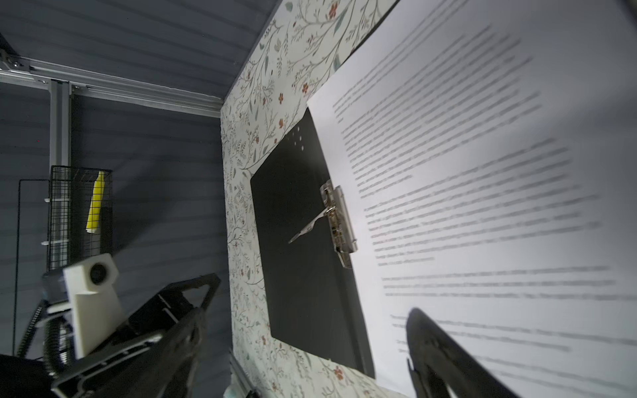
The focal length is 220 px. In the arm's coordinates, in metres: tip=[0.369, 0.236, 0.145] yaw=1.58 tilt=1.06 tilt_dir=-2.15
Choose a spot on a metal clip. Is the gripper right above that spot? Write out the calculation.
Metal clip: pixel (339, 224)
Going straight down, the gripper lands at: (451, 268)
Offset right in the picture ≈ -0.119 m
Offset up in the picture ≈ 0.023 m
Picture right, in the arm's axes = (cos(yaw), sin(yaw)) = (cos(1.58), sin(1.58)) = (-0.009, 1.000)
Picture up, in the arm's axes = (-sin(yaw), cos(yaw)) = (-1.000, -0.009)
Move = offset right · picture right + offset up · picture up = -0.119 · (-0.009, 1.000) + 0.023 · (-1.000, -0.009) = (-0.022, -0.119) m
New position = tip + move = (0.369, 0.236) + (-0.022, -0.119) = (0.347, 0.117) m
Length of the move = √((-0.022)² + (-0.119)²) = 0.121 m
Lined up (within 0.02 m)? 0.121 ≥ 0.02, so no
